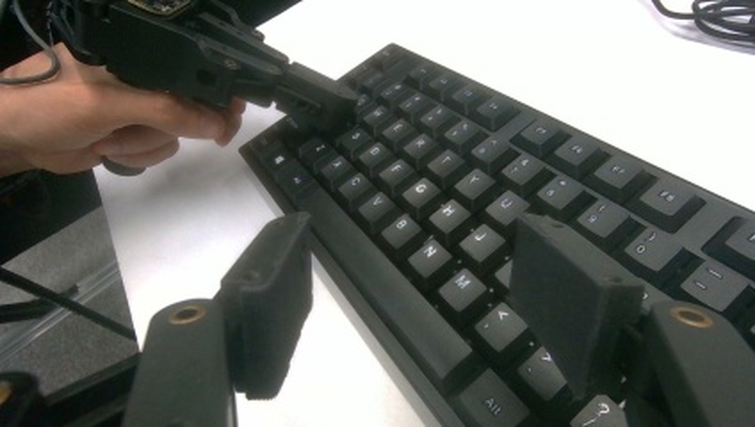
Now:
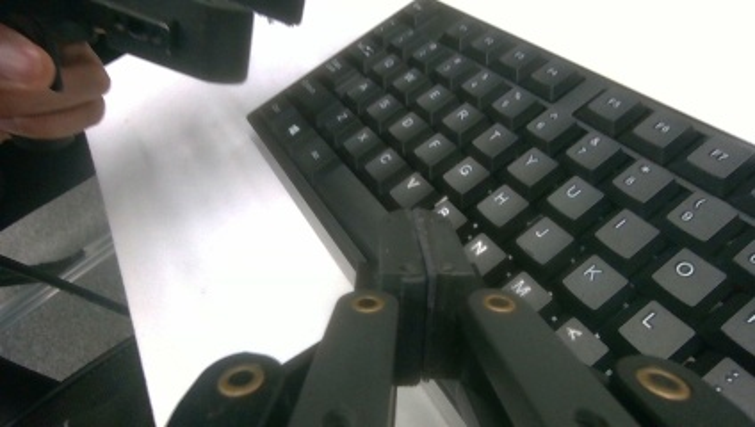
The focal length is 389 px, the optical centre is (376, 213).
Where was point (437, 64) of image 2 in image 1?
[400, 102]
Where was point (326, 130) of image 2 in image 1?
[306, 160]
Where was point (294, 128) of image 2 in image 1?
[279, 159]
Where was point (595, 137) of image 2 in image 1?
[525, 159]
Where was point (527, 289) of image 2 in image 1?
[467, 282]
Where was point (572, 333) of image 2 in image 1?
[501, 315]
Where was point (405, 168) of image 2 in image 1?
[371, 188]
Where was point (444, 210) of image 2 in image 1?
[402, 222]
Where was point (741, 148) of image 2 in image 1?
[635, 164]
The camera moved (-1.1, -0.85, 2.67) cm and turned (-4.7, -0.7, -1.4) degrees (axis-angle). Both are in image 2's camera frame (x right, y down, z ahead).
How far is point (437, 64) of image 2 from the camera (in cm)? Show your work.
Match in image 1: (400, 102)
Lens distortion: small
With the camera's turn undone = (400, 102) rotated by (4.7, 0.7, 1.4) degrees = (409, 67)
Parallax in x = 409 − 437 = -28 px
Pixels from centre = 409 − 376 = 33 px
Depth = (focal length × move right − pixels from centre × move ahead) ÷ parallax = (389 × (-1.1) − 33 × 2.67) ÷ (-28) = (-427.9 − 88.11) ÷ (-28) = -516.01 ÷ (-28) = 18.4 cm
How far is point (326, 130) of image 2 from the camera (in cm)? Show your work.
Match in image 1: (306, 160)
Lens distortion: small
With the camera's turn undone = (306, 160) rotated by (4.7, 0.7, 1.4) degrees = (312, 126)
Parallax in x = 312 − 326 = -14 px
Pixels from centre = 312 − 376 = -64 px
Depth = (focal length × move right − pixels from centre × move ahead) ÷ parallax = (389 × (-1.1) − (-64) × 2.67) ÷ (-14) = (-427.9 − (-170.88)) ÷ (-14) = -257.02 ÷ (-14) = 18.4 cm
